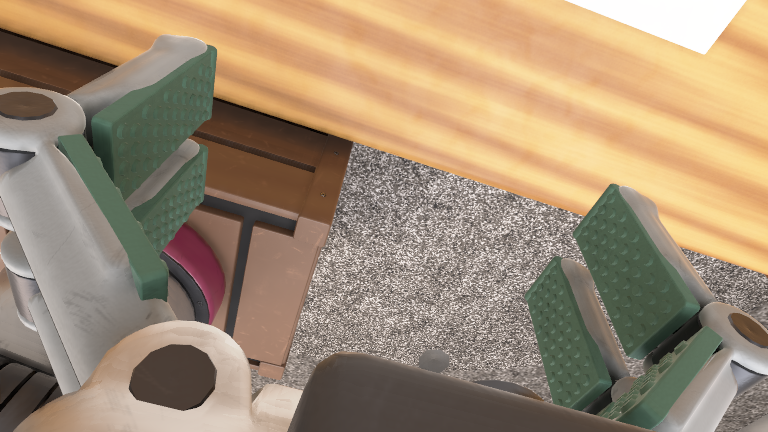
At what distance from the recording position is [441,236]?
4.916ft

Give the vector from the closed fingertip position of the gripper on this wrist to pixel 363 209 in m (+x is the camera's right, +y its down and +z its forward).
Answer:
(-0.070, -0.013, 1.318)

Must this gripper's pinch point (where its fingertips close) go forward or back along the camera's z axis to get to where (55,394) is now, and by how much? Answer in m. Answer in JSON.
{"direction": "forward", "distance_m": 0.158}

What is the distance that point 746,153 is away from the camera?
435mm

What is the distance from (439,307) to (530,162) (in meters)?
1.318

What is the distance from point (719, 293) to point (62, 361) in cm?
193.7

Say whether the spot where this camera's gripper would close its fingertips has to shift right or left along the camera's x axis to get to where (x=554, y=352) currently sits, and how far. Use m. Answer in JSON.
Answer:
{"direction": "right", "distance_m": 0.046}

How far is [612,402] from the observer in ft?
0.347

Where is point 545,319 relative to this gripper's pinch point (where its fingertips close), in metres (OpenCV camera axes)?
(0.047, 0.040, 0.003)

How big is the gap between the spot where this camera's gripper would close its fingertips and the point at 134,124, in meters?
0.072

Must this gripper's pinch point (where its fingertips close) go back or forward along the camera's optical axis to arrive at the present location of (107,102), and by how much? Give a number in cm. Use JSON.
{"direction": "back", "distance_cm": 5.2}

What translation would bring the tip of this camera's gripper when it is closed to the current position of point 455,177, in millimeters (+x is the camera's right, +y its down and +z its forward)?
(212, -109, 1218)

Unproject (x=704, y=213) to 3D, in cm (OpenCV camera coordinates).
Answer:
(34.4, -0.3, 48.1)

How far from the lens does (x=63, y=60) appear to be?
0.454 meters

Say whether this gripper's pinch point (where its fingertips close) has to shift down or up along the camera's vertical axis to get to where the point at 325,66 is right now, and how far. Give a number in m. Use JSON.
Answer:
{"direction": "up", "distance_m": 0.130}

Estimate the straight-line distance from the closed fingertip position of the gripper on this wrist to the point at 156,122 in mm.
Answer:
67

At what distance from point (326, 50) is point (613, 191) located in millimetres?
335

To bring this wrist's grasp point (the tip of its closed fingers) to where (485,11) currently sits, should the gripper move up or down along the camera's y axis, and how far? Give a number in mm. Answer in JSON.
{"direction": "up", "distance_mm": 164}

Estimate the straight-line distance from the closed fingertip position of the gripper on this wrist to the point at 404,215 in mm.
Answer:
1322

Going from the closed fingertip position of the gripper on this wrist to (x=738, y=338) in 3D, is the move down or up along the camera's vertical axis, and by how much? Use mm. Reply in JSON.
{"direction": "down", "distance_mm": 31}
